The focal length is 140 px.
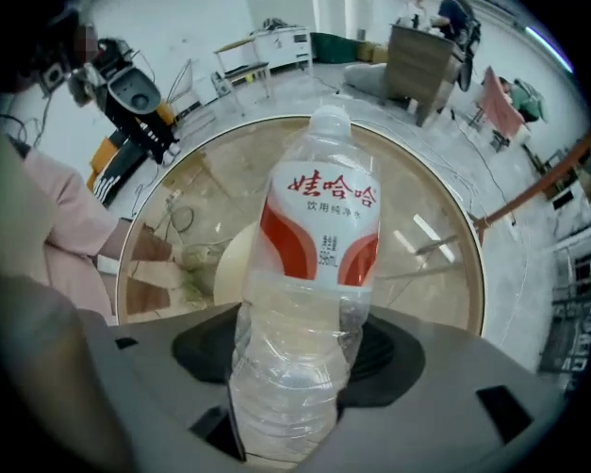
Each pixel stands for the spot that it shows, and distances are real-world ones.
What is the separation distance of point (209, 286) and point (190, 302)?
0.126m

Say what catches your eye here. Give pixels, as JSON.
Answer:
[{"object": "clear plastic bottle", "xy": [312, 276]}]

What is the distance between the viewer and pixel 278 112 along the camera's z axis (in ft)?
3.323

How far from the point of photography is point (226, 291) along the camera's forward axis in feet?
1.308

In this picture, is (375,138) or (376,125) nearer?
(375,138)

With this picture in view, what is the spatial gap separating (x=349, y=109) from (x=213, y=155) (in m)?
1.279

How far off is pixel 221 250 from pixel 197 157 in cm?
45.8

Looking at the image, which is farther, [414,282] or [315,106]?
[315,106]

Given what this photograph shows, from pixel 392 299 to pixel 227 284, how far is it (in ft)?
1.996

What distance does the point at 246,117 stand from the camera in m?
1.068

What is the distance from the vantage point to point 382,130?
794mm

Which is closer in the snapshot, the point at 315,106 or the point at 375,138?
the point at 375,138

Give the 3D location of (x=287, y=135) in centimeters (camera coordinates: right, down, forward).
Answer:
(-1.5, -19.9, 24.2)

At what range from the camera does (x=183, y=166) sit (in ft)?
0.854

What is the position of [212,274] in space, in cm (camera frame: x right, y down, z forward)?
(-40.8, 19.0, 63.3)

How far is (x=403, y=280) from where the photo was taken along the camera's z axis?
488mm

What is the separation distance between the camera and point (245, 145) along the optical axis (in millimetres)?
271

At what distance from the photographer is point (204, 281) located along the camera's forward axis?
2.045 ft
